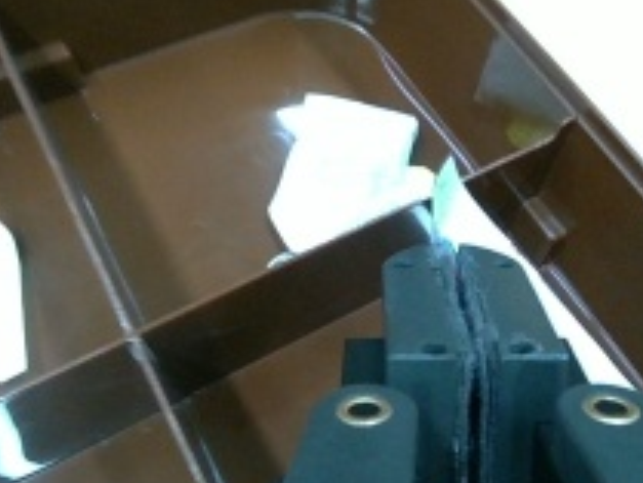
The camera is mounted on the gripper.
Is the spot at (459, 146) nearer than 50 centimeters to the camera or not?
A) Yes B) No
A)
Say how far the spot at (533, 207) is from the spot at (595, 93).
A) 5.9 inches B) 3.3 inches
B)
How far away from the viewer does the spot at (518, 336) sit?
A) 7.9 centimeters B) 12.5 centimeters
A)
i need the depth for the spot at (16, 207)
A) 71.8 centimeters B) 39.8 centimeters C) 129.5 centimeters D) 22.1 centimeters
D)
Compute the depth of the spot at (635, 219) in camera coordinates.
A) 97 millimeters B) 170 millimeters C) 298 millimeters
B)
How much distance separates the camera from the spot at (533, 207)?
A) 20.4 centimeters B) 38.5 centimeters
A)
